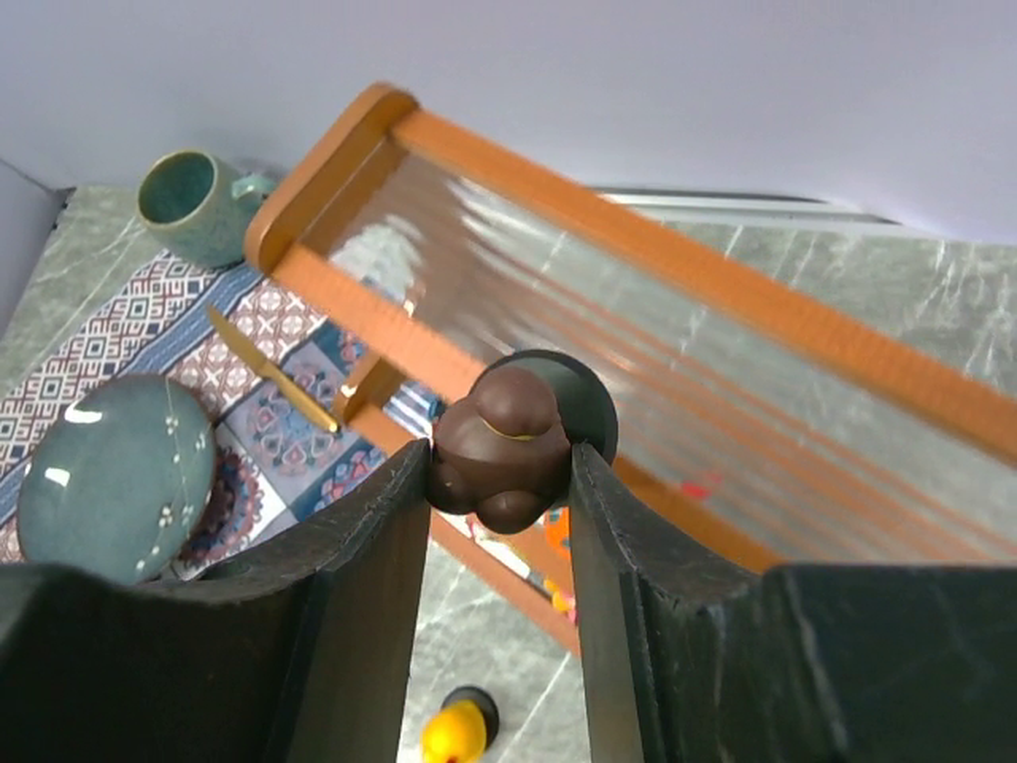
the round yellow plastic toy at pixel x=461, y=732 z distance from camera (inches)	17
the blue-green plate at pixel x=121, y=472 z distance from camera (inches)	24
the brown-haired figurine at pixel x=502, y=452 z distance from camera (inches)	5
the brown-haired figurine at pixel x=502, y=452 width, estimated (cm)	3
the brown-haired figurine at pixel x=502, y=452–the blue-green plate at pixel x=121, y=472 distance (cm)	61
